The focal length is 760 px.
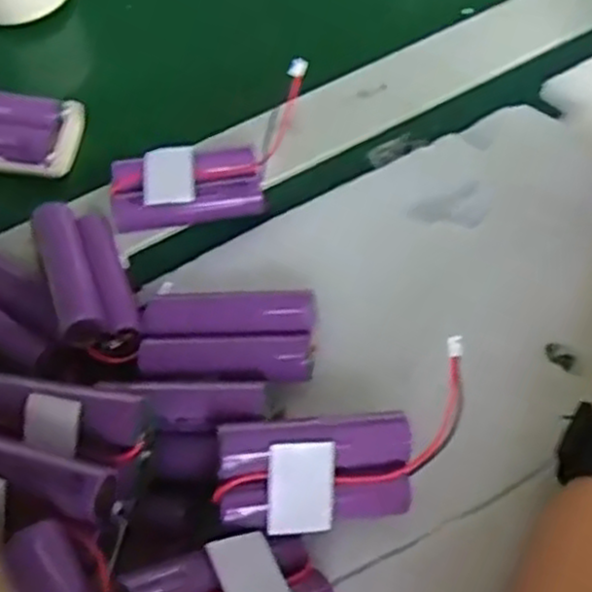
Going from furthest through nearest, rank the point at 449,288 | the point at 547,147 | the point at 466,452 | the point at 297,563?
the point at 547,147
the point at 449,288
the point at 466,452
the point at 297,563

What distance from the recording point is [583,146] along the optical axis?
1.157 feet

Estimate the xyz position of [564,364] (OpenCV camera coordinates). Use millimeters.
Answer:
(107, 27, 308)

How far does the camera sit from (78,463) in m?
0.25

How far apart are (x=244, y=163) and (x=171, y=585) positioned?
0.618ft

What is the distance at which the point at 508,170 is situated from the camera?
1.141 ft

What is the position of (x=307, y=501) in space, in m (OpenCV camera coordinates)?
(0.004, 0.067, 0.253)

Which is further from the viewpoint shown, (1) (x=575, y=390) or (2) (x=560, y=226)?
(2) (x=560, y=226)

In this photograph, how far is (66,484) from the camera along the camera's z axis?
24.3 centimetres

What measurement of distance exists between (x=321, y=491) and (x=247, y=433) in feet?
0.10

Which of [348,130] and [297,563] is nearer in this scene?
[297,563]

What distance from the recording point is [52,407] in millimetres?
261

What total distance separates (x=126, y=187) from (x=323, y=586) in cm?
18.5

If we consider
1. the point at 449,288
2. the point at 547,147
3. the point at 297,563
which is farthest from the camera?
the point at 547,147

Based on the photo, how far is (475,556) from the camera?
0.891 feet

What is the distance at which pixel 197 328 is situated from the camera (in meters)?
0.30

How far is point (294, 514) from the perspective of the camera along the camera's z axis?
0.25 metres

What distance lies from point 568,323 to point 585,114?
115 mm

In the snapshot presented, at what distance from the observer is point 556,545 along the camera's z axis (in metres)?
0.27

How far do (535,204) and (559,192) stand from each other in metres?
0.01

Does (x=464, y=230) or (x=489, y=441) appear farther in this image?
(x=464, y=230)

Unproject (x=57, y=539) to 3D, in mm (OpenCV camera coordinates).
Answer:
(-71, 73, 231)

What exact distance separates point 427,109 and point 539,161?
6.3 cm
